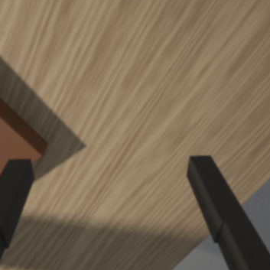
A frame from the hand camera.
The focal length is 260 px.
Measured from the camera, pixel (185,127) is 24 cm away.
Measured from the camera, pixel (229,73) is 22 cm away.
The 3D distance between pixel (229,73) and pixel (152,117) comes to 7 cm.
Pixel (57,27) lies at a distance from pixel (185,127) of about 14 cm.
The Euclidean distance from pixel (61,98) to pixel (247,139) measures 18 cm.
